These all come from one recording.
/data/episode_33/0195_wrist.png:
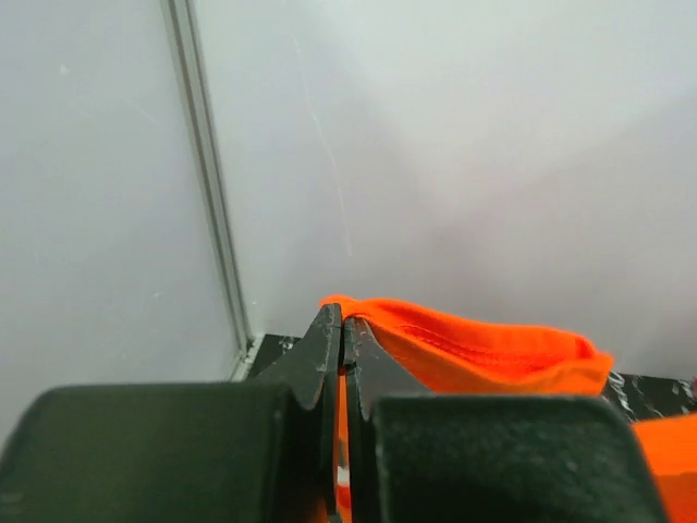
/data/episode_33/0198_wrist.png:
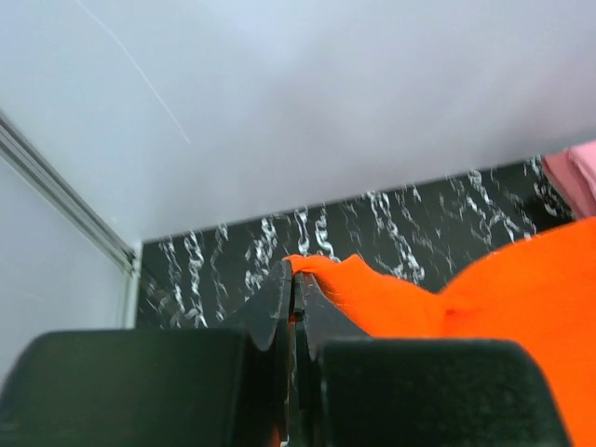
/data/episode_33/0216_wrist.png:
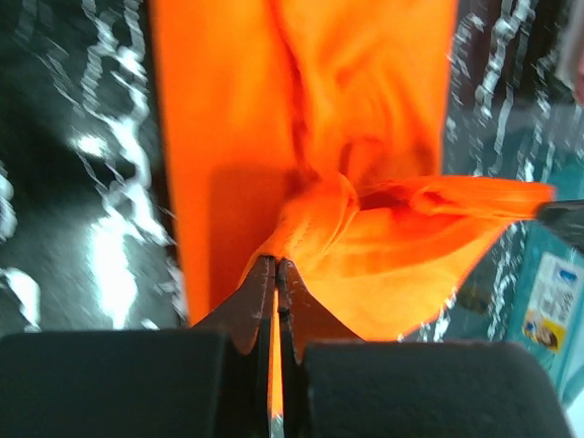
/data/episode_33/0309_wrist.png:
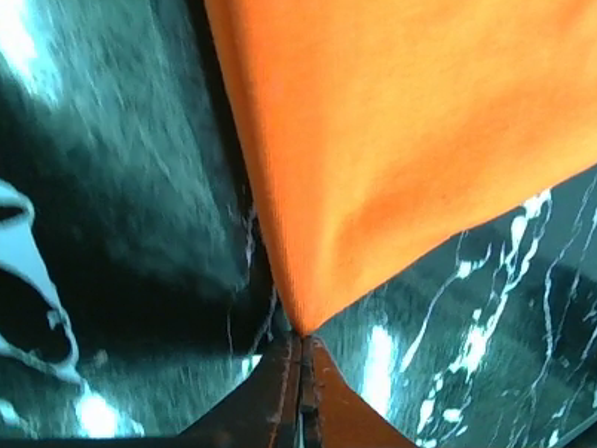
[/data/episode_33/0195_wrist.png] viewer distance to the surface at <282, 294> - 33.7 inches
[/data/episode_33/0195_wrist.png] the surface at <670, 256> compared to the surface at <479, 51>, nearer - the surface at <479, 51>
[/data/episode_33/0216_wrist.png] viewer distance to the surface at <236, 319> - 3.4 inches
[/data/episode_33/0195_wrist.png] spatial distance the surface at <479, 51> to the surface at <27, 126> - 20.1 inches
